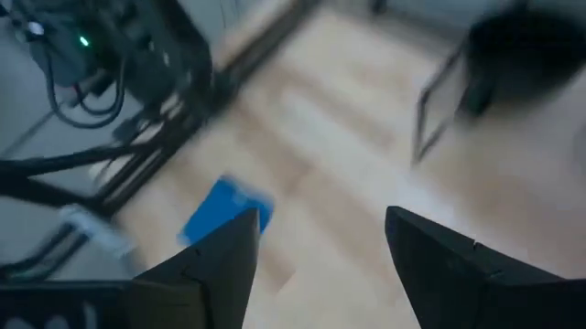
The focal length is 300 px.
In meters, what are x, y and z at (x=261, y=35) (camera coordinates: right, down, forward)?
(-0.077, -0.311, 0.699)

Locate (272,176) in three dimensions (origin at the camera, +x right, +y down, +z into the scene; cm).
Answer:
(-4.2, 2.0, 58.0)

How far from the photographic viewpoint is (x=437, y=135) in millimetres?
489

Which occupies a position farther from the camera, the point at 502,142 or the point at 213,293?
the point at 502,142

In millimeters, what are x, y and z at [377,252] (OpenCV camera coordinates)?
(132, 136, 468)

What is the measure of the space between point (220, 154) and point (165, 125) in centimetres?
14.8

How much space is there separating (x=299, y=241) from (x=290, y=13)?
52.4cm

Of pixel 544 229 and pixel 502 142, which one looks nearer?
pixel 544 229

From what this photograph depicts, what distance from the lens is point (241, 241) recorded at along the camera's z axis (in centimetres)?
8.0

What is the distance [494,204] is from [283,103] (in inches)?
16.36

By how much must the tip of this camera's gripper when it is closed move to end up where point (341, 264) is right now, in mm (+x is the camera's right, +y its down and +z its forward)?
(66, 141, 374)

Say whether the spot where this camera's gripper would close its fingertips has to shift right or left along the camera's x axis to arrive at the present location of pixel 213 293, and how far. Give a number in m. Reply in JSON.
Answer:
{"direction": "left", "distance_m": 0.027}

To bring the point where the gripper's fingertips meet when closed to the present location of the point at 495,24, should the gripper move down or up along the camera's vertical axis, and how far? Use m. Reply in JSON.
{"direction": "up", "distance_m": 0.198}

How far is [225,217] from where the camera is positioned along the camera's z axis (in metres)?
0.576

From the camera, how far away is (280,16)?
2.278 feet

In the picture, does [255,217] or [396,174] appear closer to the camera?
[255,217]

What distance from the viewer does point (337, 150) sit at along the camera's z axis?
1.794 feet

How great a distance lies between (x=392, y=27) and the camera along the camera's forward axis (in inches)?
22.93

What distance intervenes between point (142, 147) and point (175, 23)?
33.9 cm

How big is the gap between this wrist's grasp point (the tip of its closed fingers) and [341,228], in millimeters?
406

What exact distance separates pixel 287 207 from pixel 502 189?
0.342m

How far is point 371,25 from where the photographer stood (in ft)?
1.977

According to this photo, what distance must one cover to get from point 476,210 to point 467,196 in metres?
0.024

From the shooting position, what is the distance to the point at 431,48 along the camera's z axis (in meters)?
0.538

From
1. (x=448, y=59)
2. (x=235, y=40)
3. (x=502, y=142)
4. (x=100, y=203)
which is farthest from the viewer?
(x=235, y=40)

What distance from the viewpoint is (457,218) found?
1.446ft

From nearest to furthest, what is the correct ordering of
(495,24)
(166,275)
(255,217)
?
1. (166,275)
2. (255,217)
3. (495,24)
